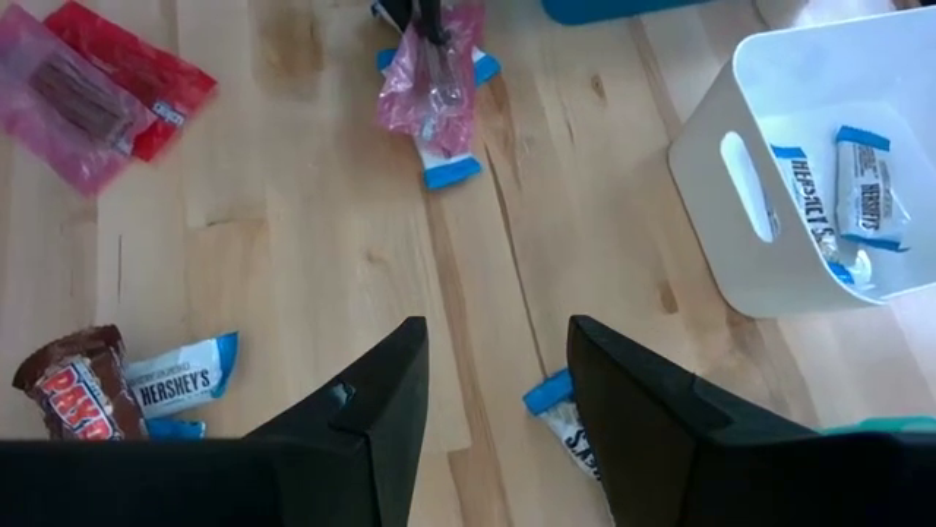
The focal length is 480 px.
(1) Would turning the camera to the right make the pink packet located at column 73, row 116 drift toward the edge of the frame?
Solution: Yes.
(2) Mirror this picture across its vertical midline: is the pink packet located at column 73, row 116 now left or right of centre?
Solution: Right.
